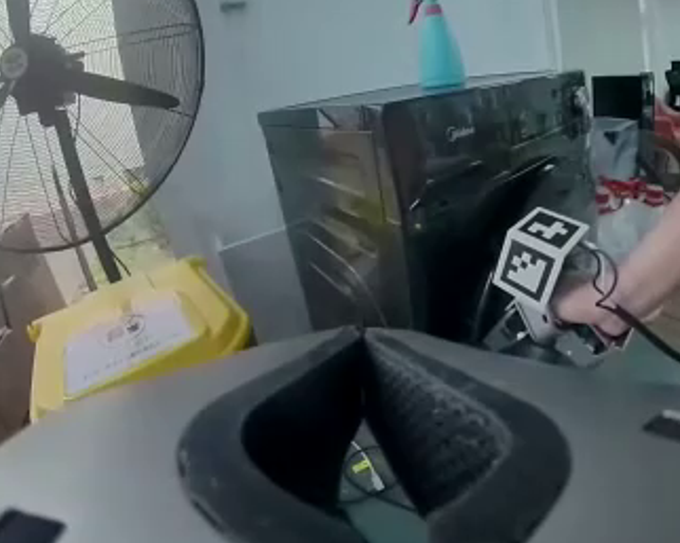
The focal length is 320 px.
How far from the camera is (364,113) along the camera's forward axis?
12.32 inches

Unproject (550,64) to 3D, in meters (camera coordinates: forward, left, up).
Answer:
(1.561, -1.430, 1.285)

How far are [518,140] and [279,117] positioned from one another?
1.394 feet

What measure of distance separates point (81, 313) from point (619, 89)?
10.231 ft

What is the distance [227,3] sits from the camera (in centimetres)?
74.3

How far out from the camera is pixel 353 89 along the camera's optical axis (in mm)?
1065

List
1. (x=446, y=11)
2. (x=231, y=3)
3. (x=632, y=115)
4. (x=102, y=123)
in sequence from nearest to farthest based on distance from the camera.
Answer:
(x=102, y=123), (x=231, y=3), (x=446, y=11), (x=632, y=115)

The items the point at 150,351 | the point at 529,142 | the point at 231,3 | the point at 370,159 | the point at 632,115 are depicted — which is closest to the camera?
the point at 370,159

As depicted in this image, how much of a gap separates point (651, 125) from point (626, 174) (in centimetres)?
81.4

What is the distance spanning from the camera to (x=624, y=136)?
127.9 centimetres

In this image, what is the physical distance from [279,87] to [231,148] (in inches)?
10.64

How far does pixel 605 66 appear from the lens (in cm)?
215.1

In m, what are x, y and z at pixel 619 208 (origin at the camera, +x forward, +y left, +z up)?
(0.713, -0.784, 0.123)

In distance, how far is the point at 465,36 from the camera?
1179mm

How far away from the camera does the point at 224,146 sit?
95.9 cm

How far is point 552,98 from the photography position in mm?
409

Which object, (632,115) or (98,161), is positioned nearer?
(98,161)

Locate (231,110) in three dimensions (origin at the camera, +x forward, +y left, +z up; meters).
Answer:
(0.916, 0.365, 0.502)

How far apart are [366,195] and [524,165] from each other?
25.4 cm

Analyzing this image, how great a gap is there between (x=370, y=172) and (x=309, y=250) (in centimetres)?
35.9

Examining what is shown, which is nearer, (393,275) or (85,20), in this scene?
(393,275)

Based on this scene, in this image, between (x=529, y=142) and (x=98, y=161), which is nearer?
(x=529, y=142)

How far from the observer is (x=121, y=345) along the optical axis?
18.94 inches
